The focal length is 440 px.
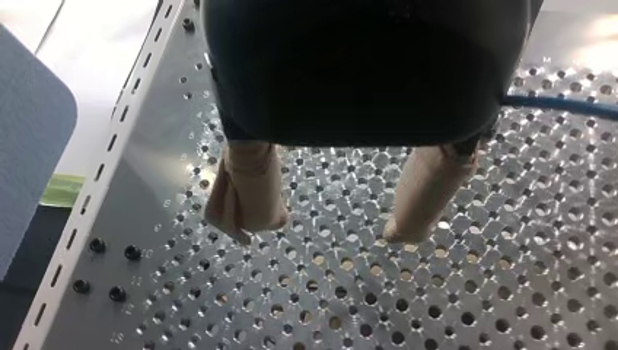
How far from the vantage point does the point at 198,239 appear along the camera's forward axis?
1.064ft

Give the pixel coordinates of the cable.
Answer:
[560, 104]

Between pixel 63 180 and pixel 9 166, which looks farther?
pixel 63 180

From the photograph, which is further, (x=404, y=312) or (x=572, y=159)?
(x=572, y=159)

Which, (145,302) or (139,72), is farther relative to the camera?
(139,72)

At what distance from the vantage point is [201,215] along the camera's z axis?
1.090 feet

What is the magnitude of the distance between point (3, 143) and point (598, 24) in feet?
1.557

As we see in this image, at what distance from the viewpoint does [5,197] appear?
1.175 ft

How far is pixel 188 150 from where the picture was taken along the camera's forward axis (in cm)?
35.6

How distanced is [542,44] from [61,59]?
29.06 inches

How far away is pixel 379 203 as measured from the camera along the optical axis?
31.5 centimetres

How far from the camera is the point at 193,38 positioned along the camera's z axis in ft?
1.320

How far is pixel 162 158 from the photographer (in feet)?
1.174

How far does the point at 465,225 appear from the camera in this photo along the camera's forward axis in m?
0.298

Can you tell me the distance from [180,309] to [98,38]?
627 mm

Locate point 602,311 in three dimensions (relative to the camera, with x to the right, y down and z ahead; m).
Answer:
(0.173, 0.073, 0.265)

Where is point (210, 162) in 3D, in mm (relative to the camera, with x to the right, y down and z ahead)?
(-82, -21, 349)

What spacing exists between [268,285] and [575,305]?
7.56 inches
